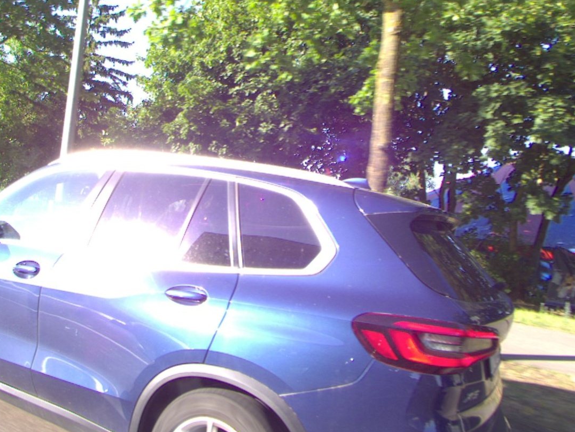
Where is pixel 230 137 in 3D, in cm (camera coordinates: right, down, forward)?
(-180, -230, 1608)

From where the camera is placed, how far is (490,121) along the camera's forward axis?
12188 millimetres

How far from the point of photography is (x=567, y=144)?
37.4 feet

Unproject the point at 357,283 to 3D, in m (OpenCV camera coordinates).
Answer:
(0.27, 0.26, 2.17)

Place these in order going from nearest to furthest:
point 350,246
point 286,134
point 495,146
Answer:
point 350,246 < point 495,146 < point 286,134

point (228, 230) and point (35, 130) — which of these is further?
point (35, 130)

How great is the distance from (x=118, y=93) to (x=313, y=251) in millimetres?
25844

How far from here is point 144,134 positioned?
20657 mm

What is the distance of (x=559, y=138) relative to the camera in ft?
35.8

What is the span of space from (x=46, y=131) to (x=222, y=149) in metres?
11.3

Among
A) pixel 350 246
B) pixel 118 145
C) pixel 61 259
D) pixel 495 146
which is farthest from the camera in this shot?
pixel 118 145

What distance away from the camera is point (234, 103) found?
1608 cm

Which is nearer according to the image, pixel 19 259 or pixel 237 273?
pixel 237 273

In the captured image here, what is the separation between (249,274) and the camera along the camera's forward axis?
2463 millimetres

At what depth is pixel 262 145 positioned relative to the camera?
15611 mm

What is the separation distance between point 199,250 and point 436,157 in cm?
1100

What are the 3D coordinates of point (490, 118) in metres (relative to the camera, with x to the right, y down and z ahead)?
(4.27, -2.00, 11.76)

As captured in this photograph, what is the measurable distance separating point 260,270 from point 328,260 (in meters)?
0.30

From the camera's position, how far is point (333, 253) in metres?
2.33

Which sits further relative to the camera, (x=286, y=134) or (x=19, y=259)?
(x=286, y=134)

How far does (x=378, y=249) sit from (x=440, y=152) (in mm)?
11102

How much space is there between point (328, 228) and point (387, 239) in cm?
25

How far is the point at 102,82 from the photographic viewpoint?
1116 inches
